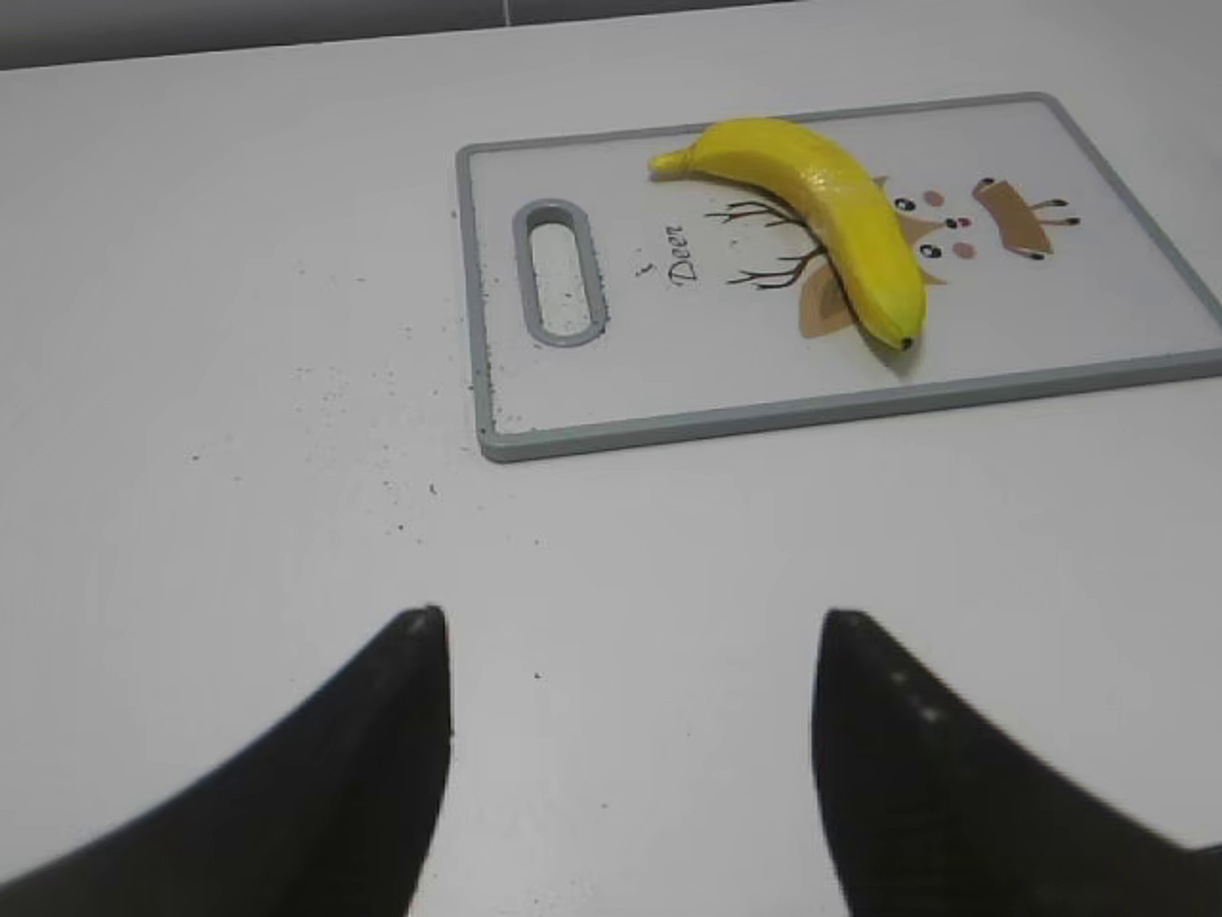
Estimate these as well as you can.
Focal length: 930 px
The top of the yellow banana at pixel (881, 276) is 37 mm above the table.
